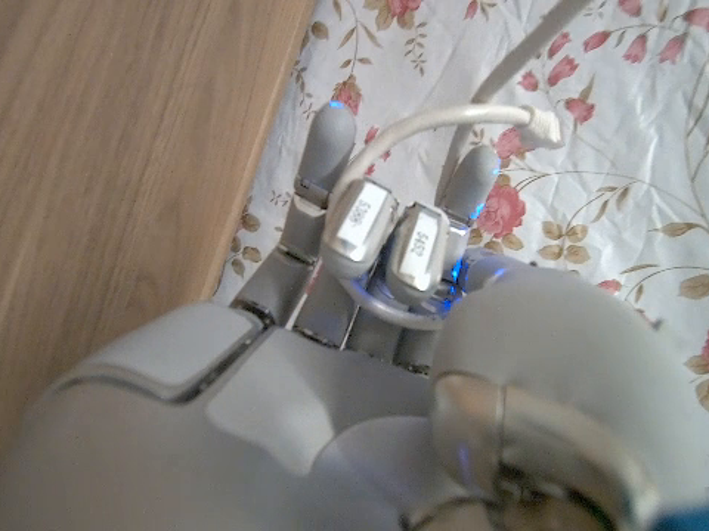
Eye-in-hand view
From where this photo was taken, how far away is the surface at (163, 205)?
297 mm
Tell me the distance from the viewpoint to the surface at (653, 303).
268 mm
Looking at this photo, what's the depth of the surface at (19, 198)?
215 mm
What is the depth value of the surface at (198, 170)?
316 mm
